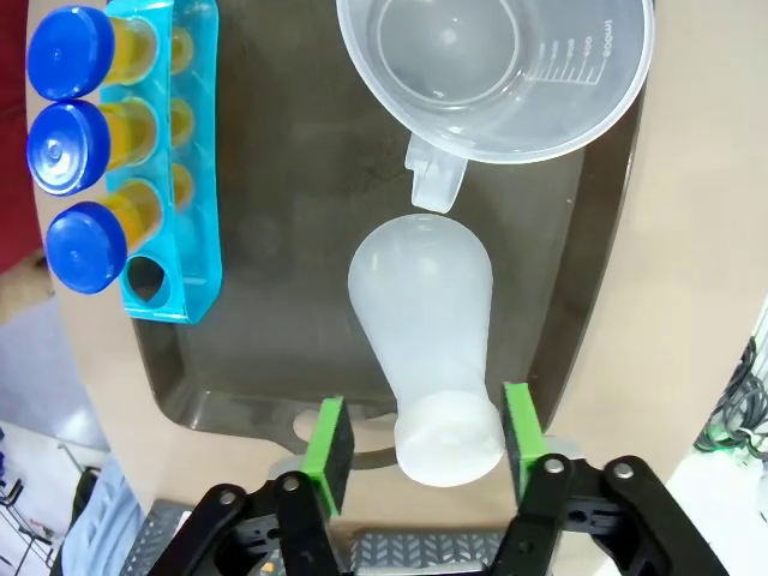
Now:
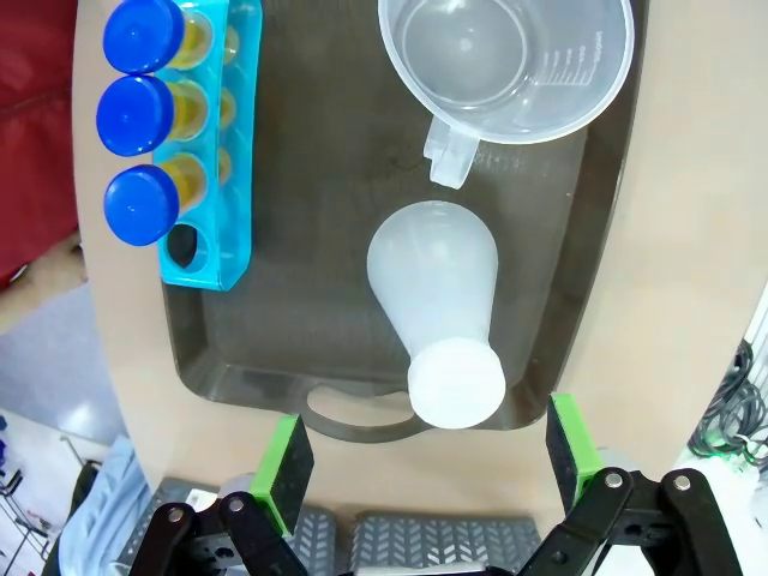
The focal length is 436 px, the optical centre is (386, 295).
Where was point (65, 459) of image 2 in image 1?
[64, 467]
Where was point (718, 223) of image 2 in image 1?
[726, 223]
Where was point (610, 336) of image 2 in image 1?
[613, 346]
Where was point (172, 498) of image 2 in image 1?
[163, 520]
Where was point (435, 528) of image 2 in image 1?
[434, 543]
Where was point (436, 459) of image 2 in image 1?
hidden
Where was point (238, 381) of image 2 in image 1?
[221, 406]
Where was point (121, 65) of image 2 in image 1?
[47, 91]
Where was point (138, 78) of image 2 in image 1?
[68, 105]
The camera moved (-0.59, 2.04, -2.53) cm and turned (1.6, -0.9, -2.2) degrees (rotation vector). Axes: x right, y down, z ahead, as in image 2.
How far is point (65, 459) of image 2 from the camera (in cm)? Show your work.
Match in image 1: (64, 467)
Lens distortion: too large to triangulate
Estimated depth ≈ 182.7 cm
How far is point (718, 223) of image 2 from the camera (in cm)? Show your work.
Match in image 1: (726, 223)
Lens distortion: too large to triangulate
Estimated depth ≈ 27.5 cm
